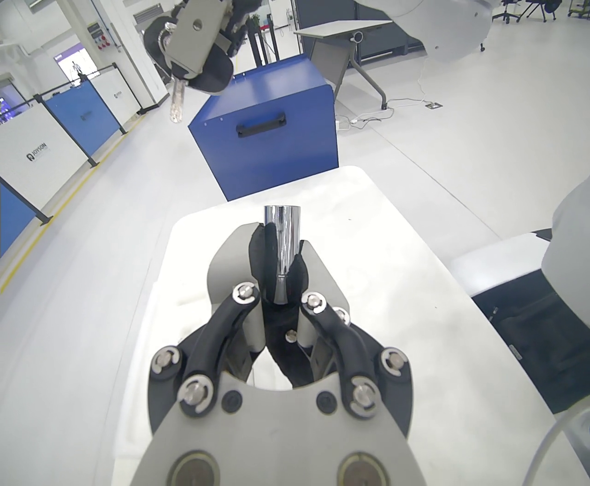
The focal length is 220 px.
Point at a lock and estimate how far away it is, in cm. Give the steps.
Position in the image: (282, 234)
Edge pixels: (282, 205), (282, 303)
Span in pixels = 303 - 205 = 98 px
Real span ~ 4.9 cm
Depth = focal length * real span / span in pixels = 220 * 4.9 / 98 = 11.0 cm
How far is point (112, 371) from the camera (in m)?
1.095
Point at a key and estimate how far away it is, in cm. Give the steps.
Position in the image: (178, 100)
Edge pixels: (175, 122), (179, 80)
Span in pixels = sqrt((179 - 175)**2 + (122 - 80)**2) = 42 px
Real span ~ 2.6 cm
Depth = focal length * real span / span in pixels = 220 * 2.6 / 42 = 13.6 cm
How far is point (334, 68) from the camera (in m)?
2.169
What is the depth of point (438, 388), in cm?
27.3
